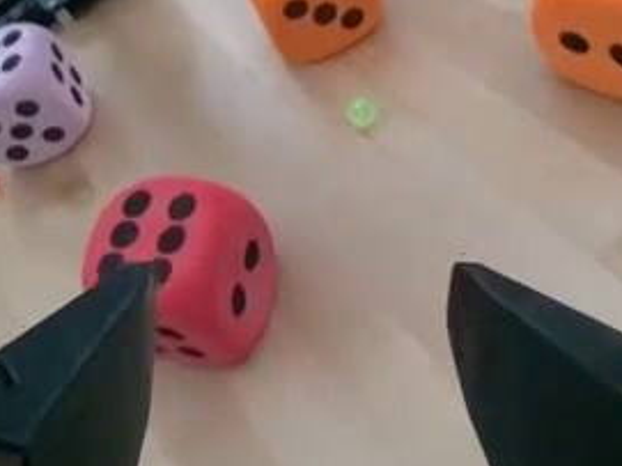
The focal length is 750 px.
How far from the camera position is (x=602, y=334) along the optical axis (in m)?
0.086

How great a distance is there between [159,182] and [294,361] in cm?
12.1

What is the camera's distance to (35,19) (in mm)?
644

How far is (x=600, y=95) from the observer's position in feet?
1.429

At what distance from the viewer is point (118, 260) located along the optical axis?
1.244ft

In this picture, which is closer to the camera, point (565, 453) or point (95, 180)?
point (565, 453)

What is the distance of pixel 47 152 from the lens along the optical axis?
545mm

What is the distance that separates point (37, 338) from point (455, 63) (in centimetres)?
43.6

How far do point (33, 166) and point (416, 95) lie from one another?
29.7 centimetres

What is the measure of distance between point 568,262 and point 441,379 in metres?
0.088

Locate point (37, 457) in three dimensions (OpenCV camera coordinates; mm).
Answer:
(-23, 18, 61)

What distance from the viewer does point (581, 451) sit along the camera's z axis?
0.079 meters

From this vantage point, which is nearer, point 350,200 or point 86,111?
point 350,200

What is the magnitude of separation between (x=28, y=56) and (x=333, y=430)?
0.327 m

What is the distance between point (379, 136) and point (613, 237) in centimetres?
14.9

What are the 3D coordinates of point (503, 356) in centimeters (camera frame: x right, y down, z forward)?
(2.3, 1.5, 9.4)

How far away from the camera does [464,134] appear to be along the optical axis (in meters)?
0.452

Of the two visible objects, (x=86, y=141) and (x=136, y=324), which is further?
(x=86, y=141)

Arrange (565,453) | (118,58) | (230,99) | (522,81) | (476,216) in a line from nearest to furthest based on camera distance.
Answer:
1. (565,453)
2. (476,216)
3. (522,81)
4. (230,99)
5. (118,58)

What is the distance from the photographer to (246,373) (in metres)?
0.418

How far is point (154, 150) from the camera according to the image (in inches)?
20.85

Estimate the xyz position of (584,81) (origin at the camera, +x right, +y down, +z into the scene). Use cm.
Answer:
(15.2, -8.6, 42.9)

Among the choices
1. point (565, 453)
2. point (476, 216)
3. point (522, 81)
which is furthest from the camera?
point (522, 81)
